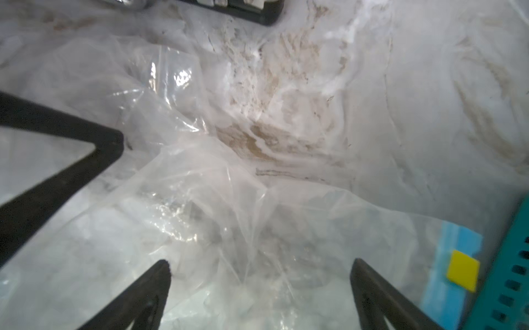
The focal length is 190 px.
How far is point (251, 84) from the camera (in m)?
0.146
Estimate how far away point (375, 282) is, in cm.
7.7
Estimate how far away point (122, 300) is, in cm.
6.8
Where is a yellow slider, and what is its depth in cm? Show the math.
Position in the image: (461, 274)
Edge pixels: (457, 284), (471, 257)
Size in the image = √((471 - 457)² + (284 - 257)²) = 30 px
Physical size ≈ 2.1 cm
Distance = focal length · physical size / size in the image = 190 · 2.1 / 30 = 13.3 cm
